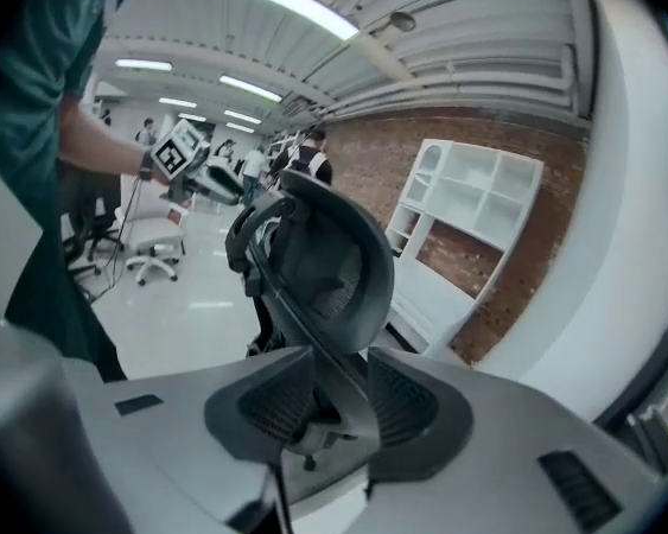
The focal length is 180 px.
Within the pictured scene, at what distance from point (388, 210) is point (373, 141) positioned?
116.7cm

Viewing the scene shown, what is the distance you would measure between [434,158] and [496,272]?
104.1 centimetres

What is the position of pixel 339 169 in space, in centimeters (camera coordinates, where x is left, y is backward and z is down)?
(-9.7, -286.0, -170.4)

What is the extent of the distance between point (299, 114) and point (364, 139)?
2162mm

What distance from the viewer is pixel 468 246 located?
1294 mm

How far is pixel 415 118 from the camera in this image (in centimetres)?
164.7

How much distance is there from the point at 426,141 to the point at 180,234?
2250 mm

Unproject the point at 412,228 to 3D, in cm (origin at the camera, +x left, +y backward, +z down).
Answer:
(-81.8, -174.3, -40.2)

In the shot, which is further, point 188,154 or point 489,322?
point 489,322

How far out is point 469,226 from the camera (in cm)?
105.0

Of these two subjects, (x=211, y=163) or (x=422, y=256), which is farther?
(x=422, y=256)

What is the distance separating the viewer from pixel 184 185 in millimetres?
265

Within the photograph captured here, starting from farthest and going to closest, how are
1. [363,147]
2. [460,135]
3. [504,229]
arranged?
[363,147] > [460,135] > [504,229]

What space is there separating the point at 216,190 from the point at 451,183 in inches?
61.45

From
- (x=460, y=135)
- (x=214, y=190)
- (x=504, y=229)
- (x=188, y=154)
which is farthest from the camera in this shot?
(x=460, y=135)

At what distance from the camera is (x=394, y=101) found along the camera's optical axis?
1.657 meters

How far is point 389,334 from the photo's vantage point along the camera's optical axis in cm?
180.0

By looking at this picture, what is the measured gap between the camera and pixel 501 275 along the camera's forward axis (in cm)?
106.5

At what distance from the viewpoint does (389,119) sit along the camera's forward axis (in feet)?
6.457

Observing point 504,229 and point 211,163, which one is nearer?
point 211,163

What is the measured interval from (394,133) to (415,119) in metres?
0.337

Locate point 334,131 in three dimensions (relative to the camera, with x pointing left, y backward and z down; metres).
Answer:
(0.015, -3.086, -2.756)

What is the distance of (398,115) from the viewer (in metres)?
1.853
